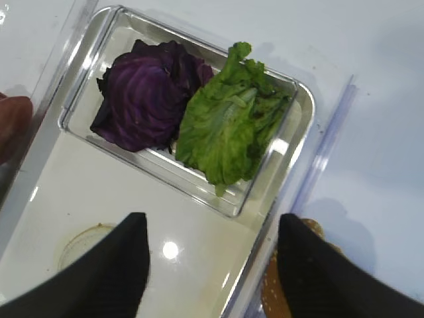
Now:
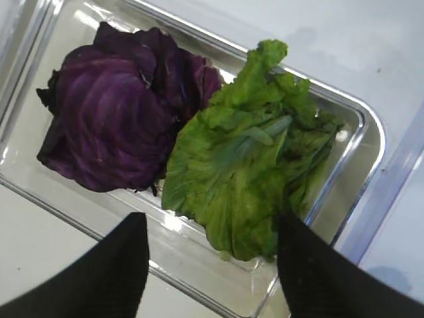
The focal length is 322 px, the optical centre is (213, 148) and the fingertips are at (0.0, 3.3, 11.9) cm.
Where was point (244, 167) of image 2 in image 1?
[229, 125]
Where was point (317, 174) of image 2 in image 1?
[274, 127]
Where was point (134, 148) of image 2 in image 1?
[159, 114]
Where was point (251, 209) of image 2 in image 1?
[234, 150]
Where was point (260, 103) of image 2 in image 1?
[237, 80]
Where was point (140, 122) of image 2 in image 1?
[163, 96]
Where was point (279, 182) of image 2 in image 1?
[251, 130]
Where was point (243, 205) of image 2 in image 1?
[229, 149]
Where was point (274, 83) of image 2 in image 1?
[245, 67]
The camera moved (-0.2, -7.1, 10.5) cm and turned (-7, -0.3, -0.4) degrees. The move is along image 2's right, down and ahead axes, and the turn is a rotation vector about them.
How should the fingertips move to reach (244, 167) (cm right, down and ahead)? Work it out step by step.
In image 1: (229, 125)
Lens distortion: small
With the camera's turn undone = (229, 125) rotated by (7, 0.3, 0.4) degrees = (231, 85)
Shift in y = 85 - 167 = -82 px
Pixels from centre = 85 - 148 = -63 px
Depth = (focal length × move down - pixels from centre × move ahead) / shift = (322 × (-7.1) - (-63) × 10.5) / (-82) = (-2286.2 - (-661.5)) / (-82) = -1624.7 / (-82) = 19.8 cm
Right of the camera = (x - centre x) × depth / focal length = (244 - 213) × 19.8 / 322 = 1.9 cm
Down from the camera = (y - centre y) × depth / focal length = (167 - 148) × 19.8 / 322 = 1.2 cm
Offset = (right, down, depth) - fingertips = (1.9, 1.2, 19.8) - (0.0, 3.3, 11.9) = (1.9, -2.1, 7.9) cm
Would the fingertips close on that exact spot? no
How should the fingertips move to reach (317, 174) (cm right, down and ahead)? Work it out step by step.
In image 1: (274, 127)
Lens distortion: small
With the camera's turn undone = (274, 127) rotated by (7, 0.3, 0.4) degrees = (277, 87)
Shift in y = 87 - 174 = -87 px
Pixels from centre = 87 - 148 = -61 px
Depth = (focal length × move down - pixels from centre × move ahead) / shift = (322 × (-7.1) - (-61) × 10.5) / (-87) = (-2286.2 - (-640.5)) / (-87) = -1645.7 / (-87) = 18.9 cm
Right of the camera = (x - centre x) × depth / focal length = (317 - 213) × 18.9 / 322 = 6.1 cm
Down from the camera = (y - centre y) × depth / focal length = (174 - 148) × 18.9 / 322 = 1.5 cm
Offset = (right, down, depth) - fingertips = (6.1, 1.5, 18.9) - (0.0, 3.3, 11.9) = (6.1, -1.8, 7.0) cm
Would the fingertips close on that exact spot? no
